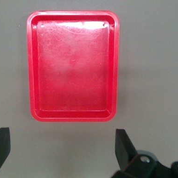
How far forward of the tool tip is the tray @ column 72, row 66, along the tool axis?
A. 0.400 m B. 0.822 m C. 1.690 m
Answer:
A
